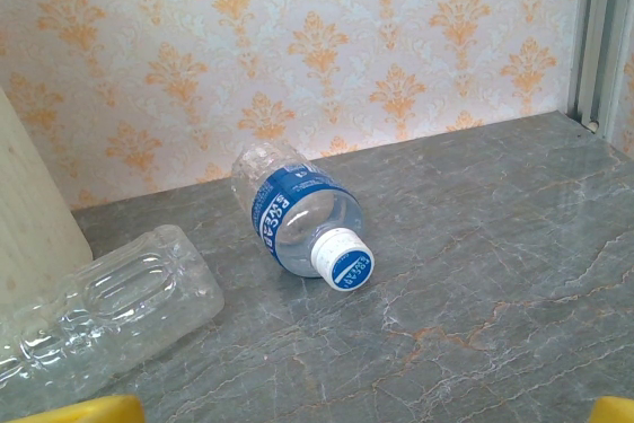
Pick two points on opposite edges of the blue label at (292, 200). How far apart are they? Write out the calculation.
Actual size ~ 5.7 cm
Opposite edges: (258, 235), (322, 171)
Apparent size = sqrt((322 - 258)**2 + (235 - 171)**2) = 91 px
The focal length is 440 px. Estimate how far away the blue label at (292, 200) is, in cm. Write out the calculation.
Distance = focal length * actual size / apparent size = 440 * 5.7 / 91 = 27.6 cm
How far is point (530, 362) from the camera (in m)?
0.216
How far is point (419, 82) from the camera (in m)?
0.465
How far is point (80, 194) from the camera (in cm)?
48.2
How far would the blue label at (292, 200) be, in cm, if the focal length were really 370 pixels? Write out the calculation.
Distance = focal length * actual size / apparent size = 370 * 5.7 / 91 = 23.2 cm
